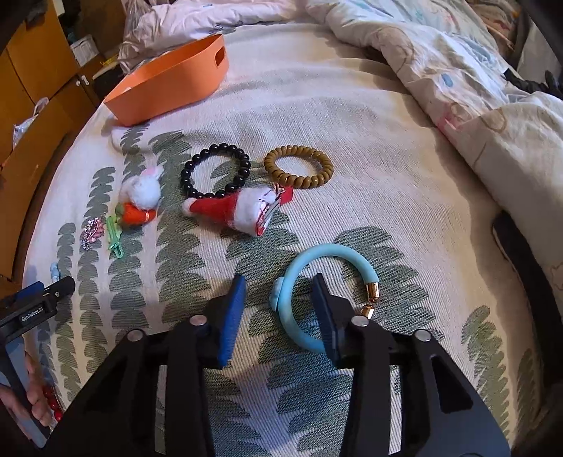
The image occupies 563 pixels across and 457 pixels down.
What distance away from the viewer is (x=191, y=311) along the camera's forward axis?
12.1 cm

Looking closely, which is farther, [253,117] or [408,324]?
[253,117]

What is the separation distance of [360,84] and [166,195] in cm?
27.1

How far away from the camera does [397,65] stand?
21.0cm

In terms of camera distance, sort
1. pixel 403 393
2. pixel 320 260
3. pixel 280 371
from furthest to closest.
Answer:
pixel 320 260 → pixel 280 371 → pixel 403 393

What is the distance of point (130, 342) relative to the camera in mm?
60

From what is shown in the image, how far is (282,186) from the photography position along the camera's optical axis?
0.16m

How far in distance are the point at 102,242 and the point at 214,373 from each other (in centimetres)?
17.8

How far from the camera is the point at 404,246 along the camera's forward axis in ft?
0.43

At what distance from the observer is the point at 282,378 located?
0.316ft

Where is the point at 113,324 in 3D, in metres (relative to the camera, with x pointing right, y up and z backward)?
(-0.140, -0.083, -0.131)

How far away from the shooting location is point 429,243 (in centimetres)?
13.1

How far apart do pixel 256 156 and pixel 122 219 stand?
130 millimetres

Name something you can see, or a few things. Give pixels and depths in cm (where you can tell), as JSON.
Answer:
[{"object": "black bead bracelet", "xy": [215, 172]}, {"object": "orange basket", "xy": [169, 83], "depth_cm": 20.6}, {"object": "leaf-patterned bedspread", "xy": [369, 148], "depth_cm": 18.0}, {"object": "red-and-white Santa-hat clip", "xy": [236, 209], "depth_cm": 12.5}, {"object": "green hair clip", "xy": [114, 237], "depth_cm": 16.6}, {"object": "small sparkly brooch", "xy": [90, 234], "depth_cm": 17.1}]

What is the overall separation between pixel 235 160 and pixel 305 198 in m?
0.07

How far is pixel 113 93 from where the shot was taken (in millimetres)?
236

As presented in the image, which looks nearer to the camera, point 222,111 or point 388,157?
point 388,157

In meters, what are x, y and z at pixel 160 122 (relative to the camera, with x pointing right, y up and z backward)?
(-0.162, 0.143, -0.246)
